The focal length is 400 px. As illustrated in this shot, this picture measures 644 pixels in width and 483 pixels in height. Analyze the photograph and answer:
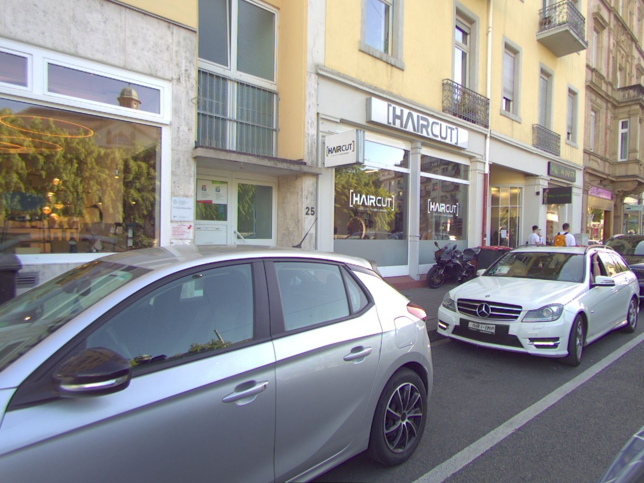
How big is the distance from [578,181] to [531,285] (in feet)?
49.2

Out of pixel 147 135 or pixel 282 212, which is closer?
pixel 147 135

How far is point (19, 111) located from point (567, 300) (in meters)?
7.70

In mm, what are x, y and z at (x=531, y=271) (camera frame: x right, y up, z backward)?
(3516, -485, -6679)

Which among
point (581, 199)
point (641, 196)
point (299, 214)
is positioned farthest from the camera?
point (641, 196)

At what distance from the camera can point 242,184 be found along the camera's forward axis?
960 cm

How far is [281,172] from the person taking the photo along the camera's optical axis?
8.15 metres

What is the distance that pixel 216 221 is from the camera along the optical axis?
24.4 feet

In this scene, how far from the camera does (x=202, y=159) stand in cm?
672

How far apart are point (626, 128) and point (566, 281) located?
2117 centimetres

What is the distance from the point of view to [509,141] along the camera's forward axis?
1308cm

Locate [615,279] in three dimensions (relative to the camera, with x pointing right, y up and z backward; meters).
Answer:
(4.01, -0.50, -5.44)

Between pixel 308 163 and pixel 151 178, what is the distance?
9.08 feet

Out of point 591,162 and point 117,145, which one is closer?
point 117,145

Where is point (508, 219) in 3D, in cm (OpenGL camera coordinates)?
(811, 93, -1729)

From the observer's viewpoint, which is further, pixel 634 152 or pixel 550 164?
pixel 634 152

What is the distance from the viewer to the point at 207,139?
726 cm

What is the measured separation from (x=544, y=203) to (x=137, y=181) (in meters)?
14.3

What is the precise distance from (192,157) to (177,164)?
27cm

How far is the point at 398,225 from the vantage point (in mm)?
10089

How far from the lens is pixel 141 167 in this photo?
7.35 meters

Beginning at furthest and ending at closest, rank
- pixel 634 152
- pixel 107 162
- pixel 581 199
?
pixel 634 152
pixel 581 199
pixel 107 162

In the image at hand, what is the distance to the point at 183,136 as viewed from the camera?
6.11 m
